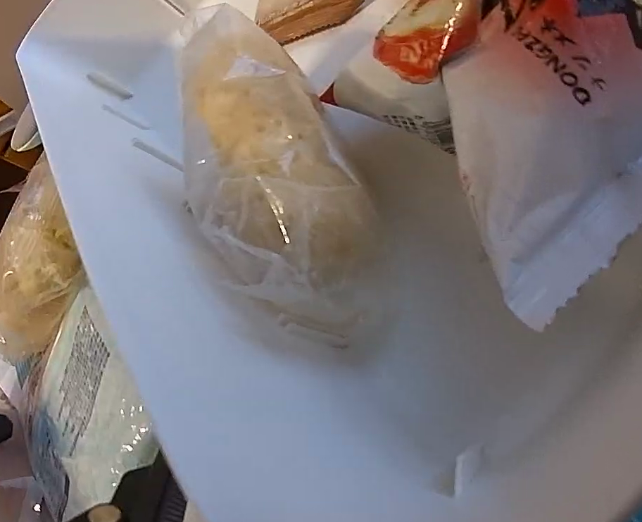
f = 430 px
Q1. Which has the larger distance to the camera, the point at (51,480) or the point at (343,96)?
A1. The point at (51,480)

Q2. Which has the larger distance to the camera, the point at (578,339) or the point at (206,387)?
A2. The point at (578,339)

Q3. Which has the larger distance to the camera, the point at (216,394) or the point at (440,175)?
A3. The point at (440,175)

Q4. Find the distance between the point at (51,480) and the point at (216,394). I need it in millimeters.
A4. ~154 mm

